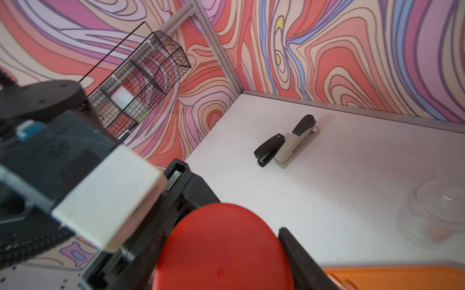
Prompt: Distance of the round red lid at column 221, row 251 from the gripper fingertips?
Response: 2.0 cm

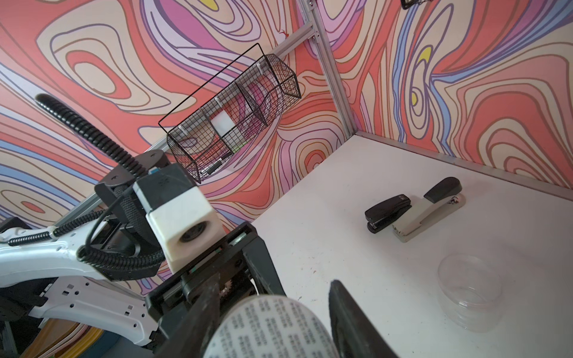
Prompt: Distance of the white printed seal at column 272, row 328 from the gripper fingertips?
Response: 1.7 cm

